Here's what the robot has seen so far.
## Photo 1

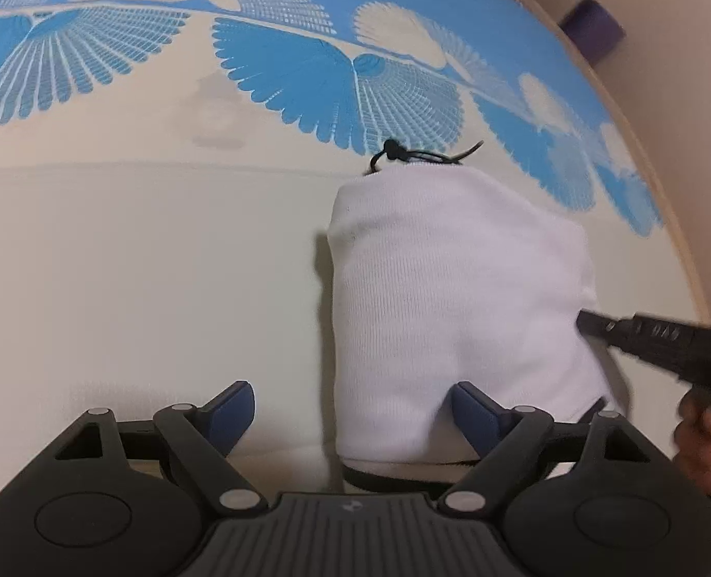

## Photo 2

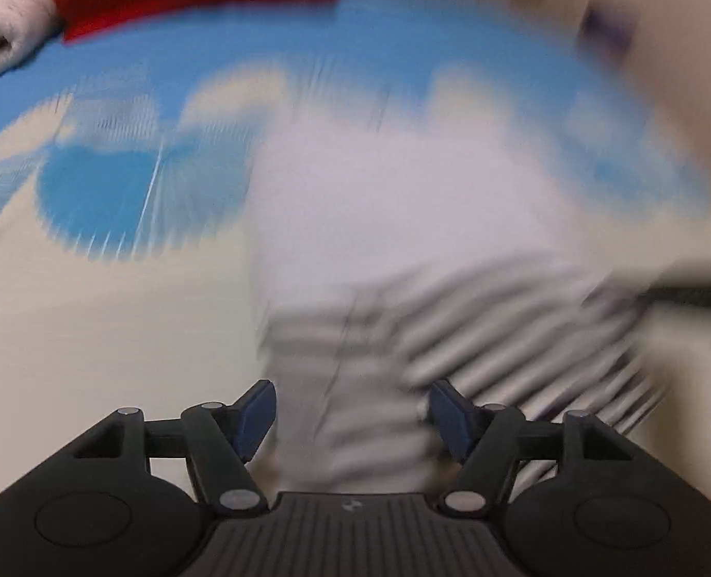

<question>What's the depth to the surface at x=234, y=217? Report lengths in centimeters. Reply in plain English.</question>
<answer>That's 29.1 cm.</answer>
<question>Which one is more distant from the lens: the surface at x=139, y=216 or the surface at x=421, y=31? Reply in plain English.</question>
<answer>The surface at x=421, y=31, it's more distant.</answer>
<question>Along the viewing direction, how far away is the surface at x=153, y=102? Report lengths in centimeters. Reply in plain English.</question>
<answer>About 36.9 cm from the camera.</answer>
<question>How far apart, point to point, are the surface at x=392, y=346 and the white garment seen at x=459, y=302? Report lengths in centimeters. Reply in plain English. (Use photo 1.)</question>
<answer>About 3.4 cm apart.</answer>
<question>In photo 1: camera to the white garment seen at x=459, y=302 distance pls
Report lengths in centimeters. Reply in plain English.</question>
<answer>It's roughly 15.6 cm from the lens.</answer>
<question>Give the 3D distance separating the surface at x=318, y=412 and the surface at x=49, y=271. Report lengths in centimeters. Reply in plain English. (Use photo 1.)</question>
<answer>Close to 14.7 cm.</answer>
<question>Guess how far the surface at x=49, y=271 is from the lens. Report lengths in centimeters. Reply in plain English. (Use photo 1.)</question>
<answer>13.5 cm, roughly.</answer>
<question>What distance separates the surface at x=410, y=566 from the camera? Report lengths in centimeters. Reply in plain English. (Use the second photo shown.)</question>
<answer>Maybe 4.5 cm.</answer>
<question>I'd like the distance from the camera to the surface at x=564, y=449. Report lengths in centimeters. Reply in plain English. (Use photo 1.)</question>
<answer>I'd estimate 8.2 cm.</answer>
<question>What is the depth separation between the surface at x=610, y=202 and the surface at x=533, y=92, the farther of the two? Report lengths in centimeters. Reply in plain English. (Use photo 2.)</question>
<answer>15.5 cm, approximately.</answer>
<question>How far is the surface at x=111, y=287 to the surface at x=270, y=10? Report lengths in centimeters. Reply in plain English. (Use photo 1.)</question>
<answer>Approximately 31.9 cm.</answer>
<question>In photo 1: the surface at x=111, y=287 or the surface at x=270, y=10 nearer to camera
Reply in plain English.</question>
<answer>The surface at x=111, y=287, I think.</answer>
